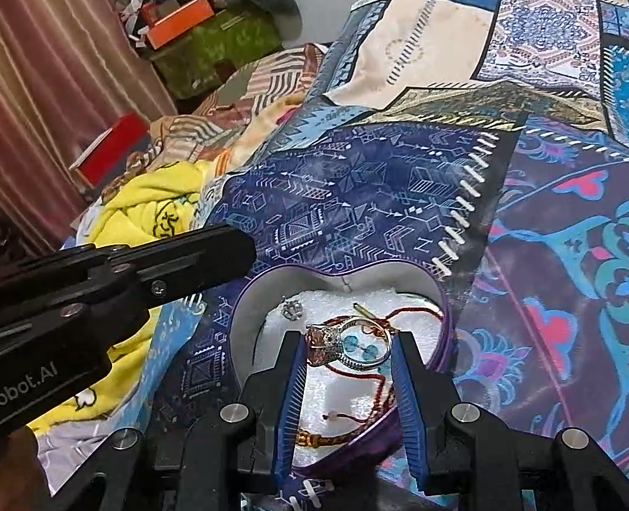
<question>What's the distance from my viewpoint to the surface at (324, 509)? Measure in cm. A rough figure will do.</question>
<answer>Roughly 13 centimetres.</answer>
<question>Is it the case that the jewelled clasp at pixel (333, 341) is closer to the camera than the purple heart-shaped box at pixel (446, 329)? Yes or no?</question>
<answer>No</answer>
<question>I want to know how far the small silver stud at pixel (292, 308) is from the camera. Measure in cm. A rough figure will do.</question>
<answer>Roughly 18 centimetres.</answer>
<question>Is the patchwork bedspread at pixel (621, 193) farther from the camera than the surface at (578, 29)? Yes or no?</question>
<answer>No</answer>
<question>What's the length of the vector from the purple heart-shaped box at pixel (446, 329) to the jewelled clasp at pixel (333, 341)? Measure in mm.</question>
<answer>That's roughly 50 millimetres.</answer>
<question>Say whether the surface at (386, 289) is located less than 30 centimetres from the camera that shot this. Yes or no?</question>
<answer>Yes</answer>
